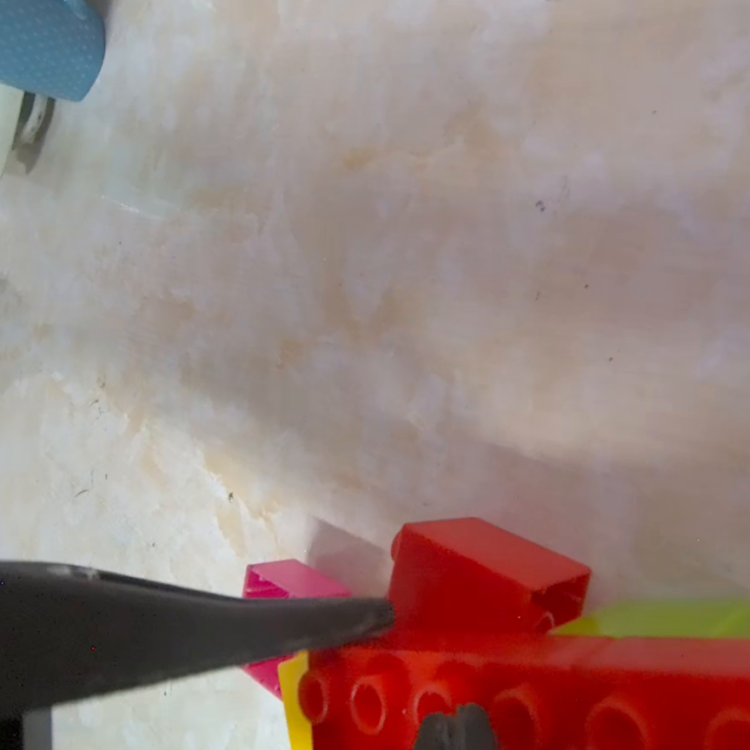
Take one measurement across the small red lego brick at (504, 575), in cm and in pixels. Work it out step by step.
Actual size ≈ 4.9 cm
Edges: (392, 575), (590, 575)
Apparent size = 590 - 392 = 198 px
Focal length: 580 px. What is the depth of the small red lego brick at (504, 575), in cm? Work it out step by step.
Depth = focal length × actual size / apparent size = 580 × 4.9 / 198 = 14.4 cm
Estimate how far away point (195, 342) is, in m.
0.275
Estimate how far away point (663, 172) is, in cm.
14.8
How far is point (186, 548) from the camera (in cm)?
26.5
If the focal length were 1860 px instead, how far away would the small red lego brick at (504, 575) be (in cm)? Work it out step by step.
Depth = focal length × actual size / apparent size = 1860 × 4.9 / 198 = 46.0 cm
